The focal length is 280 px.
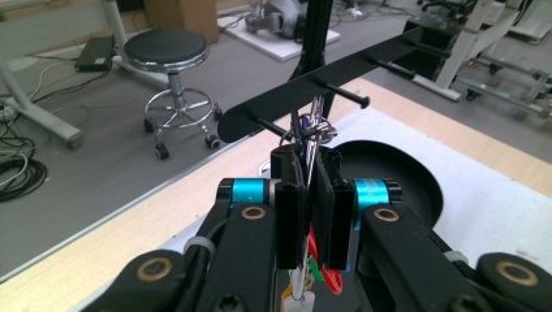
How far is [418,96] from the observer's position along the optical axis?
5.869 ft

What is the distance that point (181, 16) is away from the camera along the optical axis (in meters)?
1.877

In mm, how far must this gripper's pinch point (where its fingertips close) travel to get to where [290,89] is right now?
95

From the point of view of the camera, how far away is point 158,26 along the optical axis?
7.098ft

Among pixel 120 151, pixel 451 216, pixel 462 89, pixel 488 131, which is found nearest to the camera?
pixel 451 216

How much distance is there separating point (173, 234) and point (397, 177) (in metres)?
0.304

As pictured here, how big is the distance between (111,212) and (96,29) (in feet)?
3.630

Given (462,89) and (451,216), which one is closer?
(451,216)

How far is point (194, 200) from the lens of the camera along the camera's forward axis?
0.370 meters

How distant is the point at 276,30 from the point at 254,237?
2290 millimetres

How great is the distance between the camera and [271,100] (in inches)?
7.24

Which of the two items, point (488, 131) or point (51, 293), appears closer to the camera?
point (51, 293)

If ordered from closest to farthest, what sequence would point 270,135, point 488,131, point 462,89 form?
point 270,135, point 488,131, point 462,89

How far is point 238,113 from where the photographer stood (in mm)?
171

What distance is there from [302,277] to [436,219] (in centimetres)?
28.6

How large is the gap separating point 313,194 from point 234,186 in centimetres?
2.9

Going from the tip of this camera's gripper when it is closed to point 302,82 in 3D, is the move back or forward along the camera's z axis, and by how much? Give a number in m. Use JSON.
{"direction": "forward", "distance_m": 0.085}

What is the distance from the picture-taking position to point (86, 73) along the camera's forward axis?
1.774 metres

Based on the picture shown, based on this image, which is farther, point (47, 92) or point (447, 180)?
point (47, 92)

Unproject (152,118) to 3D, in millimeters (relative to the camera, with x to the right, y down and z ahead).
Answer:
(-621, -188, 1422)

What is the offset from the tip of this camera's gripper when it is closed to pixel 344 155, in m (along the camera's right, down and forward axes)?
(0.089, -0.009, 0.296)

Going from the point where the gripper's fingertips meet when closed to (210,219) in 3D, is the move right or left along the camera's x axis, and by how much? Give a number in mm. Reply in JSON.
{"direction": "left", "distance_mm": 28}

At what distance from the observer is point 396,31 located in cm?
262.6

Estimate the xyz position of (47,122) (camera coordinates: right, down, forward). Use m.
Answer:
(-1.060, -0.154, 1.299)

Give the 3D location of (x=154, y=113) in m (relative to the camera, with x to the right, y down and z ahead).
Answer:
(-0.628, -0.219, 1.452)

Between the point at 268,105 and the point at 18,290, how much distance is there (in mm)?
316

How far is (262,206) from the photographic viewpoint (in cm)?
7.5
